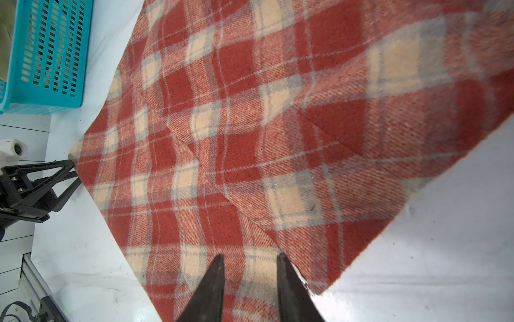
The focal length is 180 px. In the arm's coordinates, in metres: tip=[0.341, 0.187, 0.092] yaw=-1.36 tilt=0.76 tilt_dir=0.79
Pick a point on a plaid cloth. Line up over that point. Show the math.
Plaid cloth: at (282, 114)
Spot straight below the gripper: (284, 238)
Offset right in the picture ≈ 0.004 m
Offset up in the picture ≈ 0.094 m
Picture right, in the arm's axes = (cos(yaw), sin(yaw)) = (cos(-1.36), sin(-1.36)) = (0.209, -0.978)
Picture up, in the arm's axes = (-sin(yaw), cos(yaw)) = (0.978, 0.209)
Move = offset right * picture right + offset up * picture up = 0.004 * (0.209, -0.978) + 0.094 * (0.978, 0.209) = (0.093, 0.016) m
Target = tip + move = (0.341, 0.187) + (0.093, 0.016) = (0.434, 0.203) m
Length of the move = sqrt(0.093^2 + 0.016^2) = 0.094 m
Already lined up (within 0.02 m)? 0.094 >= 0.02, so no
